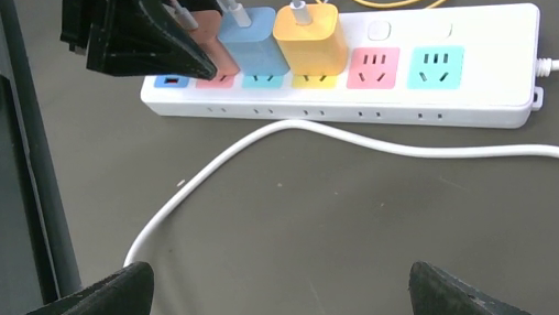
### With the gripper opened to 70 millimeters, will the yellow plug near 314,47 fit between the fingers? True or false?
True.

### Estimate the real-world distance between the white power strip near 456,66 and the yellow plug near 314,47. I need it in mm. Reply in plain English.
approx 94 millimeters

